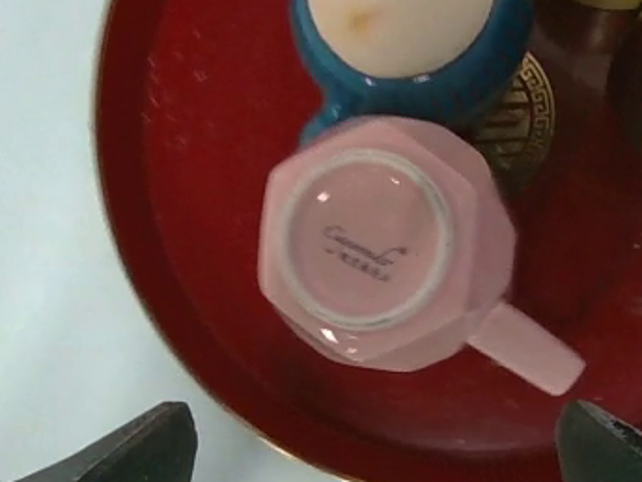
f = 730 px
Question: After img = np.fliplr(img), which side of the pink handle is the pink mug @ [385, 236] on, left or right?
Answer: right

Question: Tallying items from right to left across the image, does the pink handle get tallied before the pink mug @ [385, 236]?
Answer: yes

